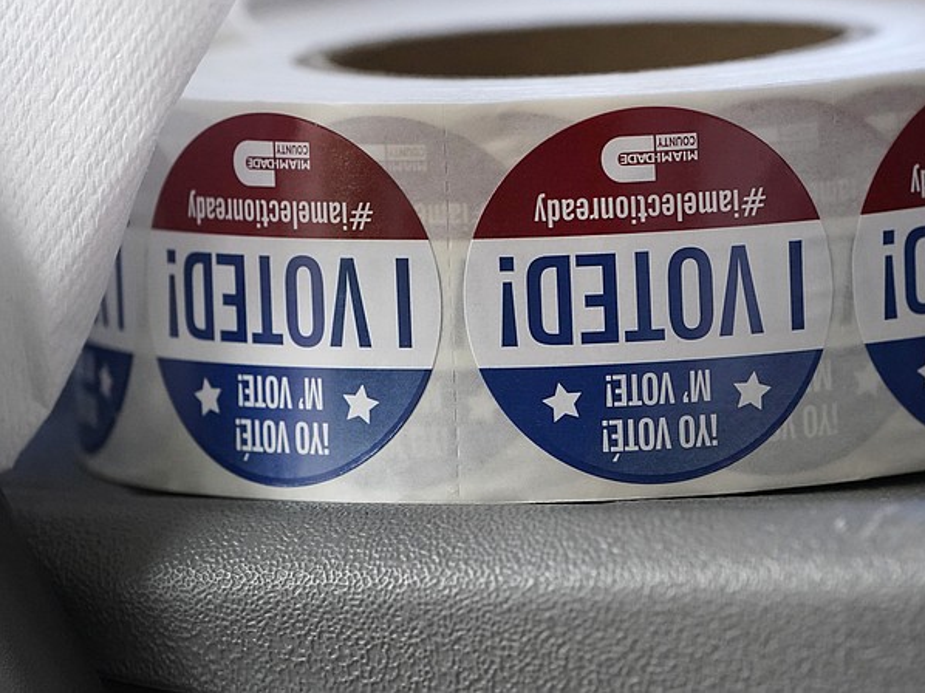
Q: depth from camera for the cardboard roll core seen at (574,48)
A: 0.396 metres
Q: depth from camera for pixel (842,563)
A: 0.285 metres
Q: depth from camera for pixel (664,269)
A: 0.301 metres
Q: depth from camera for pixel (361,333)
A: 0.305 metres
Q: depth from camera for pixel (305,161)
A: 0.306 metres
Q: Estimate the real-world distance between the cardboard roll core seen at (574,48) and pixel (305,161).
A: 0.097 metres
